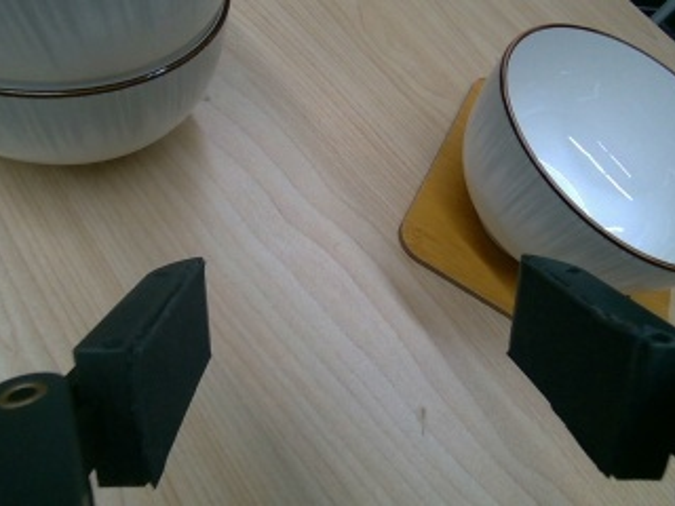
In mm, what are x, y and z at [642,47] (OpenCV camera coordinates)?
(228, -154, 347)

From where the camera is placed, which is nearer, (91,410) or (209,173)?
(91,410)

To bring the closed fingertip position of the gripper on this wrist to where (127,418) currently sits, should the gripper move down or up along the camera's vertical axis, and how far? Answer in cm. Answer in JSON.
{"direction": "down", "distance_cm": 1.7}

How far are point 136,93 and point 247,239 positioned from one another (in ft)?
0.236

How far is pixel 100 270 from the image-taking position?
162 millimetres

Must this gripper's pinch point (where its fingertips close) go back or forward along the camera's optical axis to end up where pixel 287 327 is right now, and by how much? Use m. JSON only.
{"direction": "forward", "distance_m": 0.061}

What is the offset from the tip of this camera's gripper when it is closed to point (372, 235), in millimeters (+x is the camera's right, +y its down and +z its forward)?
(10, -14, 90)

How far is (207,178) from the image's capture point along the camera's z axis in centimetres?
19.2

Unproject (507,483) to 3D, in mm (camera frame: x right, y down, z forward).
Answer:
(63, 86, 171)

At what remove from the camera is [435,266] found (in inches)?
7.93

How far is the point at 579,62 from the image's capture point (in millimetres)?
209

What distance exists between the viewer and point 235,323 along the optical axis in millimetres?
168

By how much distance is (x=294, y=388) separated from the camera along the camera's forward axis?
0.538ft

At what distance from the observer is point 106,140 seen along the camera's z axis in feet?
0.451

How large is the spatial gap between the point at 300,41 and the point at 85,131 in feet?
0.489

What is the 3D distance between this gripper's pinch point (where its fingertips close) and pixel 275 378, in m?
0.070

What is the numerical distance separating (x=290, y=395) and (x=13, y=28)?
0.428ft

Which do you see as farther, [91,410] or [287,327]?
[287,327]

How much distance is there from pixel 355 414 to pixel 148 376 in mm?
113

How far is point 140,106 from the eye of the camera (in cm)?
13.4

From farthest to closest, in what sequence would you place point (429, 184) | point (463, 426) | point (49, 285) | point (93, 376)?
point (429, 184) > point (463, 426) > point (49, 285) > point (93, 376)

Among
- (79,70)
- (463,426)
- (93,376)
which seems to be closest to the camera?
(93,376)

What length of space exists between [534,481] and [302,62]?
217 mm

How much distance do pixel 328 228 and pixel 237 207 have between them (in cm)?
3.9

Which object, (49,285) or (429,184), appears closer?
(49,285)

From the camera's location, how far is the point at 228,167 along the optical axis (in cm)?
19.7

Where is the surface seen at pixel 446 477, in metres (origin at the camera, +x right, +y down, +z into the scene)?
(0.039, 0.081, 0.166)
